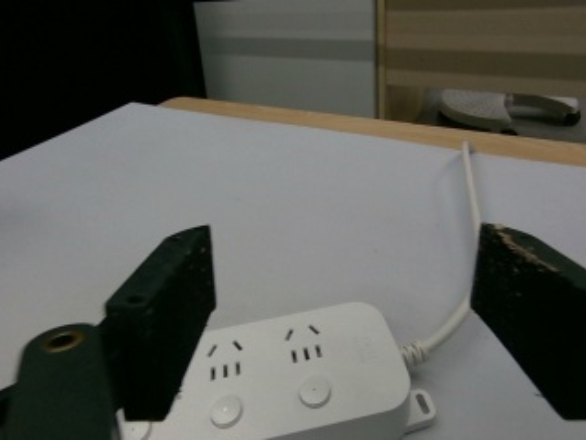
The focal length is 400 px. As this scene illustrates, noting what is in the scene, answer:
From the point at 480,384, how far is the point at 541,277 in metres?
0.162

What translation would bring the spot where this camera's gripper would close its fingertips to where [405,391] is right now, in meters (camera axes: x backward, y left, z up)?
(-0.068, -0.039, -0.072)

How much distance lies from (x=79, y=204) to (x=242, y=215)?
7.27 inches

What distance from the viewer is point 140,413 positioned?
7.5 centimetres

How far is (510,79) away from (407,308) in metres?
1.286

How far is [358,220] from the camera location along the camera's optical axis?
34.2cm

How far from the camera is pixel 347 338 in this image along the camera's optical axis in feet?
0.680

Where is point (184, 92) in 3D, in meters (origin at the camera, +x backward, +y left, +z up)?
(-1.475, 0.400, 0.469)

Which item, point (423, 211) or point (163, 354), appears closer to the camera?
point (163, 354)

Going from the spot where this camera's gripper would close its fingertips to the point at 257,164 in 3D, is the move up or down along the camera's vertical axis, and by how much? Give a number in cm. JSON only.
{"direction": "up", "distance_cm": 6.9}

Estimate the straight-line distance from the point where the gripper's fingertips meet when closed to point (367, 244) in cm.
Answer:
20.7

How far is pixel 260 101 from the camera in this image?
160.0 cm

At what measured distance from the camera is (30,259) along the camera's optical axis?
35.2cm

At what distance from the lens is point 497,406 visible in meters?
0.199

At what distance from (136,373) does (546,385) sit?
7.9 cm

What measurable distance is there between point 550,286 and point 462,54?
1.414m

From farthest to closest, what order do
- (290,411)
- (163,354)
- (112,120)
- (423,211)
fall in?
(112,120), (423,211), (290,411), (163,354)

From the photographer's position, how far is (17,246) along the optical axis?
0.371 metres

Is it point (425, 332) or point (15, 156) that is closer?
point (425, 332)

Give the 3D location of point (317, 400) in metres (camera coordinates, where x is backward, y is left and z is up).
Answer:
(-0.179, -0.011, -0.082)

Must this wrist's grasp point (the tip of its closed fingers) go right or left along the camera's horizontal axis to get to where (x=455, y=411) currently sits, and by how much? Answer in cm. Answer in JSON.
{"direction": "right", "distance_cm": 7.1}

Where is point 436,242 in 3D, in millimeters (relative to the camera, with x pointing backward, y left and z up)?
(-306, -112, -18)

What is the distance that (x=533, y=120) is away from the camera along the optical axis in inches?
64.13

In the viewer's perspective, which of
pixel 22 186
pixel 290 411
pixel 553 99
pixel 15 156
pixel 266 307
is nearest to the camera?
pixel 290 411

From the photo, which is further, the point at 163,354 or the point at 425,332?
the point at 425,332

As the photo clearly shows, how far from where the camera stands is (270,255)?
12.52 inches

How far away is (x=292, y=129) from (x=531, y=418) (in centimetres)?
41.2
